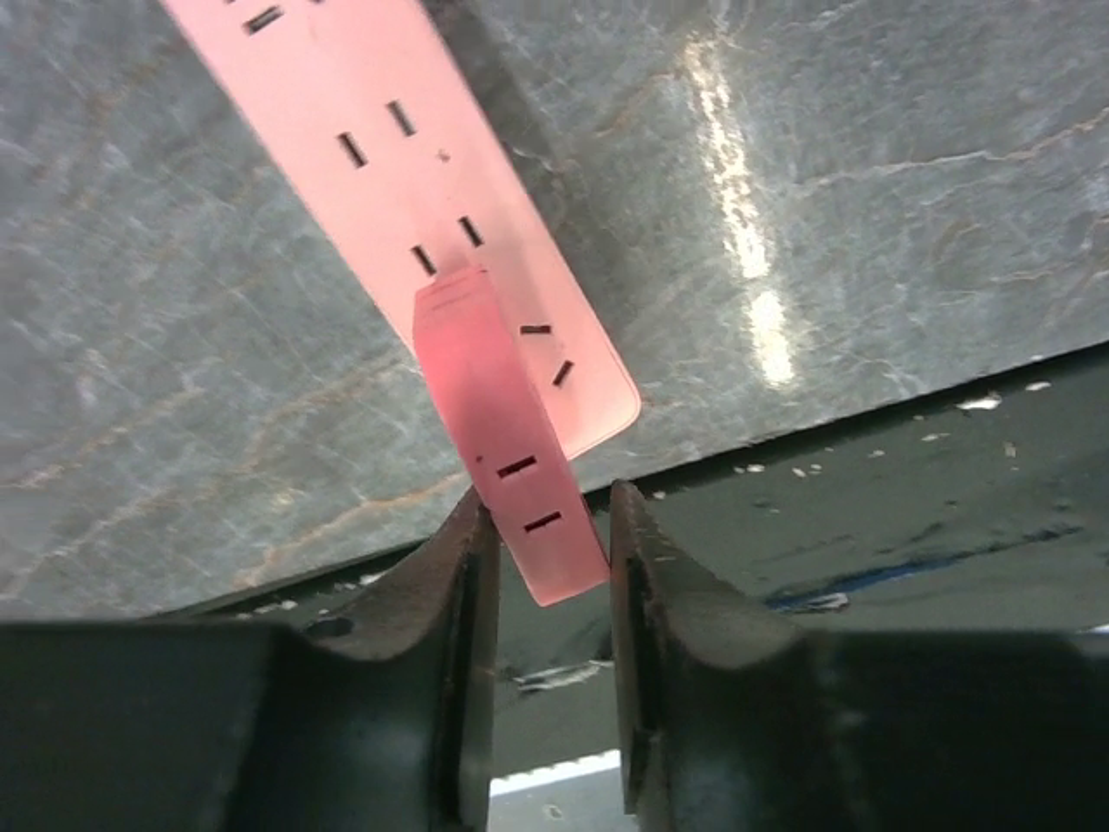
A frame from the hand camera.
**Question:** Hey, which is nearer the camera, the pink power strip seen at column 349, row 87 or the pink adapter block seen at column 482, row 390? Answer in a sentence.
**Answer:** That would be the pink adapter block.

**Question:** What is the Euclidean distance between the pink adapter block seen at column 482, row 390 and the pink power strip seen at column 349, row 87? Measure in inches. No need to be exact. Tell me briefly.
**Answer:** roughly 3 inches

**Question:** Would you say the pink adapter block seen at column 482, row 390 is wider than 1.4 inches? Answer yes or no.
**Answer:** No

